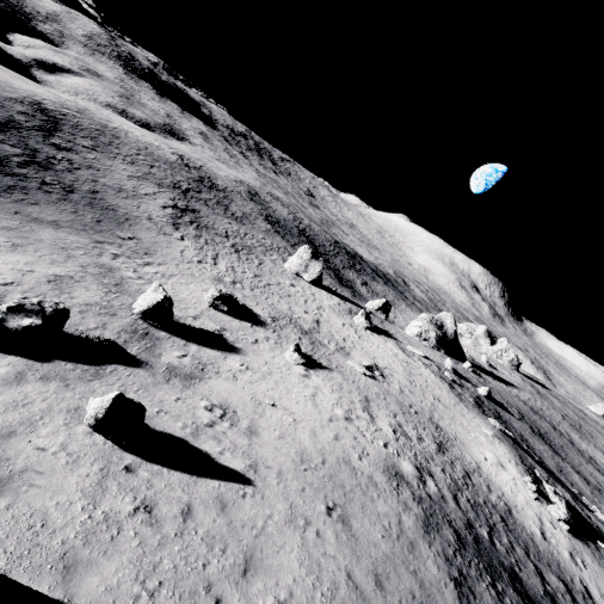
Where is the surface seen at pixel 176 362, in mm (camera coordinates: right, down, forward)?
(-6076, 2892, 18488)

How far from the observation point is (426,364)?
45545mm

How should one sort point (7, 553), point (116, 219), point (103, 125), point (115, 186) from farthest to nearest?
point (103, 125)
point (115, 186)
point (116, 219)
point (7, 553)

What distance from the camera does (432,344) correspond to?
212 ft

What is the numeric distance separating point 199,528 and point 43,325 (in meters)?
9.84

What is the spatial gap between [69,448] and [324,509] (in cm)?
797

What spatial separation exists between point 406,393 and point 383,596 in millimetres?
21846

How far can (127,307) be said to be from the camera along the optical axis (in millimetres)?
22343

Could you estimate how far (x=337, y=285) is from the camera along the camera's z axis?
72668 mm

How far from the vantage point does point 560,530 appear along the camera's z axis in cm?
2350

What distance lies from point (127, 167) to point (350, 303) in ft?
123

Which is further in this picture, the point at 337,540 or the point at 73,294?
the point at 73,294

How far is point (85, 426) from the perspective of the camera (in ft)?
37.1

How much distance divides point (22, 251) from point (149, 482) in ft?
64.9

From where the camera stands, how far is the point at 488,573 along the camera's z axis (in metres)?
15.2

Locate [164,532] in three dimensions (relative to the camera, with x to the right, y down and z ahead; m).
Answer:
(-3.21, 5.38, 9.08)

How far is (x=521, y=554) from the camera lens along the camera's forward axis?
18501 mm

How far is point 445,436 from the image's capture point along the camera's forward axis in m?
27.4

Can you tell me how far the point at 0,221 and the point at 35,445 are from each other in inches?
867

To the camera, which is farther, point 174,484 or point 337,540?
point 337,540

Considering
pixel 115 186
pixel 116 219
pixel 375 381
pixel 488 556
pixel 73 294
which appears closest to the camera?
pixel 488 556

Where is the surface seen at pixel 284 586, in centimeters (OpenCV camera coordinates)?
(-41, 681, 942)

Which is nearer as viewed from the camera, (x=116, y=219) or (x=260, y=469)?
(x=260, y=469)
